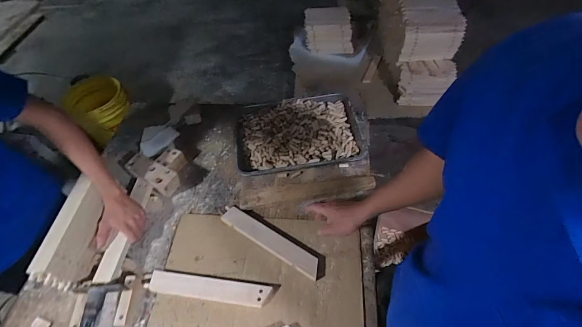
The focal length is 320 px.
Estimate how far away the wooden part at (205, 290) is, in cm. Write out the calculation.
Opposite edges: (149, 279), (273, 296)
Real size ≈ 29.0 cm
Size in the image = √((273 − 149)² + (296 − 279)²) = 125 px
Depth = focal length × real size / size in the image = 320 × 29.0 / 125 = 74.2 cm
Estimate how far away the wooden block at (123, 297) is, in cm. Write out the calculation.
Opposite edges: (130, 275), (118, 326)
Real size ≈ 12.4 cm
Size in the image = √((130 − 118)² + (326 − 275)²) = 52 px
Depth = focal length × real size / size in the image = 320 × 12.4 / 52 = 76.3 cm
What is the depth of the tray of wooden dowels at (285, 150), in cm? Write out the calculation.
Opposite edges: (236, 142), (357, 125)
Real size ≈ 37.5 cm
Size in the image = √((357 − 236)² + (142 − 125)²) = 122 px
Depth = focal length × real size / size in the image = 320 × 37.5 / 122 = 98.4 cm
